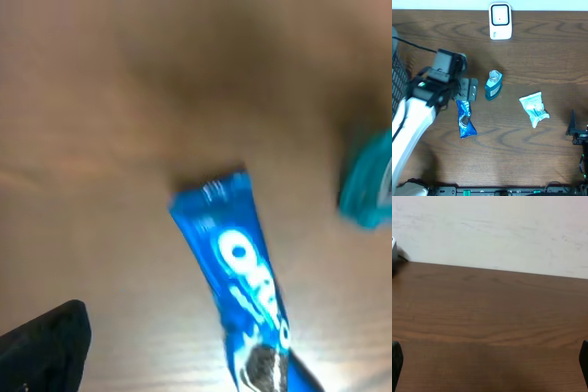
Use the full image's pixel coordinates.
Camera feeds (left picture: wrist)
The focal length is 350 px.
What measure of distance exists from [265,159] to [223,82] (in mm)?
71

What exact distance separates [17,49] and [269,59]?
0.652ft

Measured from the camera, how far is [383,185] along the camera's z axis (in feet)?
0.602

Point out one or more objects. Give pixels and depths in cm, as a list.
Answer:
- packet [244, 285]: 23.9 cm

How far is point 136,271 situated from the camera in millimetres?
280

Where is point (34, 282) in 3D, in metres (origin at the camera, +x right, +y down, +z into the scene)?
(-0.119, 0.065, 0.287)

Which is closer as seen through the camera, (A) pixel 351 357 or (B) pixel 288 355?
(B) pixel 288 355

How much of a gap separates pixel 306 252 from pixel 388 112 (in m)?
0.134

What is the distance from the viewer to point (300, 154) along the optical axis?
27.5cm

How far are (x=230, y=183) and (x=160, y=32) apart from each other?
136 mm

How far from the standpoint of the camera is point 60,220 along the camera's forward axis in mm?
289

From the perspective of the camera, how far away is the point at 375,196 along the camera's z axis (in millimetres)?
193

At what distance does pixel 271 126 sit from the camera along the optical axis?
27.8 cm

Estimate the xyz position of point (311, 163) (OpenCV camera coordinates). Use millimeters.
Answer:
(93, -26, 273)

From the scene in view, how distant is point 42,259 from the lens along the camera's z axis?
28.7 centimetres

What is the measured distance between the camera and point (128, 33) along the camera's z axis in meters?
0.295

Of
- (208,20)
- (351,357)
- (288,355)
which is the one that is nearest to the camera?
(288,355)

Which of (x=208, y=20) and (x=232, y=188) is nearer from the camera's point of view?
(x=232, y=188)
